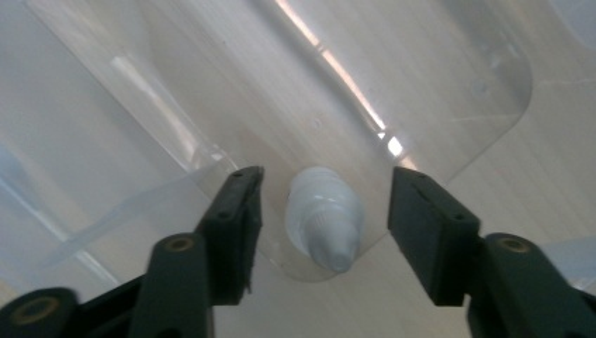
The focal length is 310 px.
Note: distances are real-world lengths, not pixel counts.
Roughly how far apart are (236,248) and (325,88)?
110mm

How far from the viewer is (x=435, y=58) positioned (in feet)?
0.520

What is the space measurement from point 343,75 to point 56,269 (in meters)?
0.194

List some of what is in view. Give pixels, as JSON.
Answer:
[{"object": "small white dropper bottle", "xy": [324, 217]}]

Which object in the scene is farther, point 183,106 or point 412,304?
point 412,304

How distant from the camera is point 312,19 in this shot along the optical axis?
15.4 cm

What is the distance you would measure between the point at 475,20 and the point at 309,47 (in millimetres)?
86

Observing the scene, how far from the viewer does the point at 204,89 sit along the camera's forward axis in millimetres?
159

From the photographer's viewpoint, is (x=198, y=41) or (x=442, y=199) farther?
(x=198, y=41)

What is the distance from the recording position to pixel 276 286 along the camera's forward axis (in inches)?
7.06

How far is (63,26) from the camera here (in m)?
0.151

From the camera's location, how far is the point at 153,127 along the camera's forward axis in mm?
162

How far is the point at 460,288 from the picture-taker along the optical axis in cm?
7.4

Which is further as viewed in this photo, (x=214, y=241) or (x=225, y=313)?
(x=225, y=313)

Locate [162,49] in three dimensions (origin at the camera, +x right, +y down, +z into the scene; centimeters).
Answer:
(-6.9, -6.0, 15.5)

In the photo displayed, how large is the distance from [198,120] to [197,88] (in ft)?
0.055

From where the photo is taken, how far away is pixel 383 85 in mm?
160

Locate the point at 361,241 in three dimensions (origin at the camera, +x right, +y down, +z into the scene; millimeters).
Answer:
(37, 42, 176)
